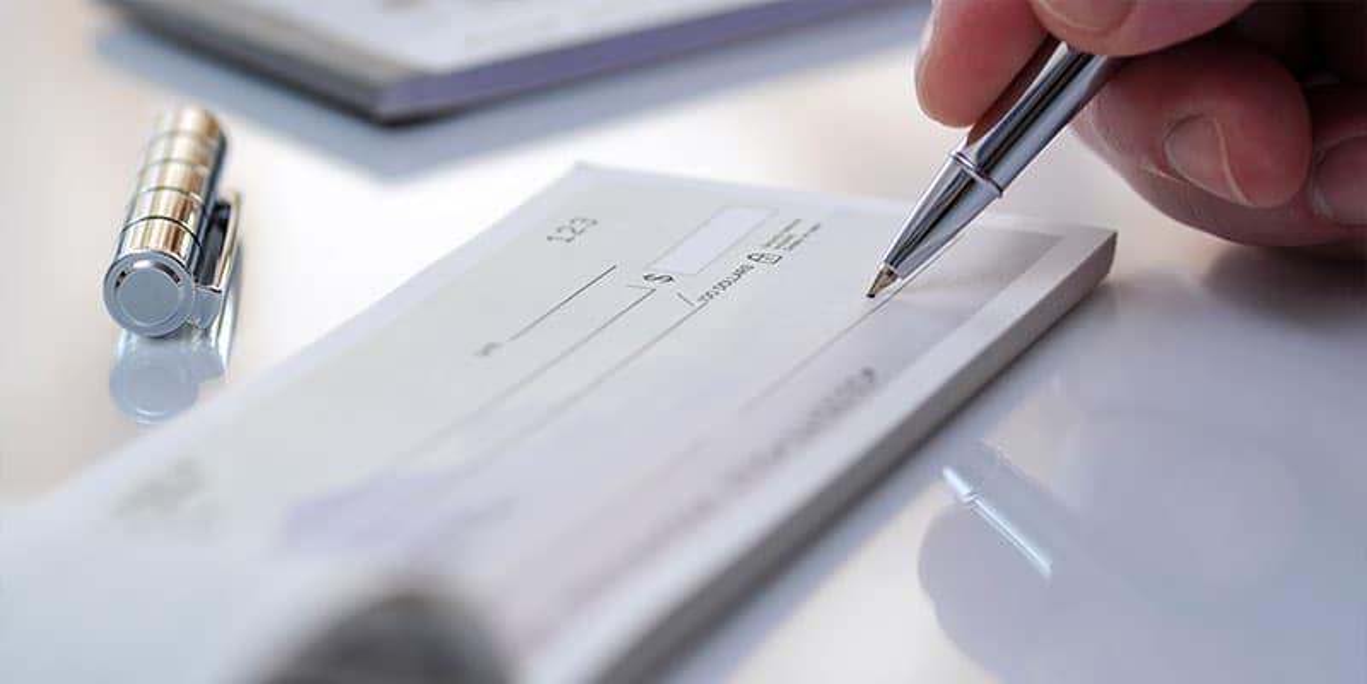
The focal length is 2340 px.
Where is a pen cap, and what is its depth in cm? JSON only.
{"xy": [166, 224], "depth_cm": 30.3}
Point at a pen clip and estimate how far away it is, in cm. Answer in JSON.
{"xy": [216, 260], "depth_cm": 31.3}
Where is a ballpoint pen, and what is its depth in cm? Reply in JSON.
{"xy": [995, 153], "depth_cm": 29.2}
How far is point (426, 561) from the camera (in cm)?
23.7
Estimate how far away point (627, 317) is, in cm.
28.2
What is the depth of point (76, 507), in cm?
24.9
